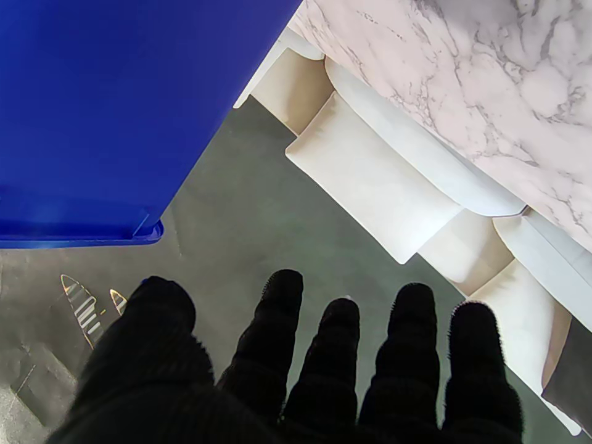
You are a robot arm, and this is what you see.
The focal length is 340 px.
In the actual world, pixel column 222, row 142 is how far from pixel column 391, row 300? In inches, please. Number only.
17.2

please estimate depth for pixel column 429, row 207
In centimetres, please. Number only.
59.2

